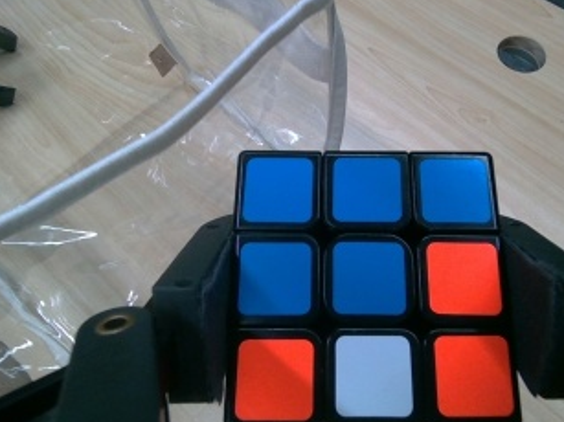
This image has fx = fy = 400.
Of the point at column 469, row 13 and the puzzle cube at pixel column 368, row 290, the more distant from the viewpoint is the point at column 469, row 13.
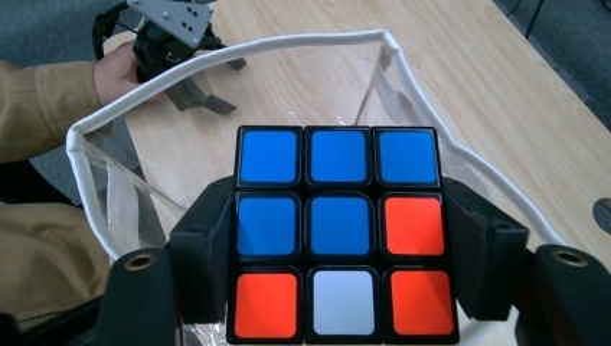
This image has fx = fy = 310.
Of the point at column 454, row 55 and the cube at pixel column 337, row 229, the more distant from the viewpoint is the point at column 454, row 55.
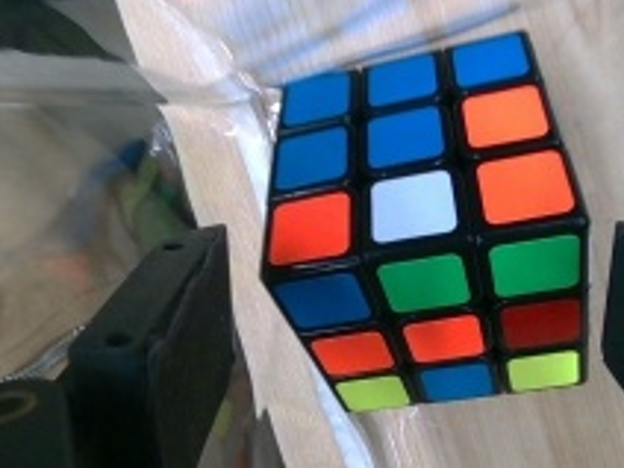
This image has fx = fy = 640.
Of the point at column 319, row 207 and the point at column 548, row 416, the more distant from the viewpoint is the point at column 548, row 416.
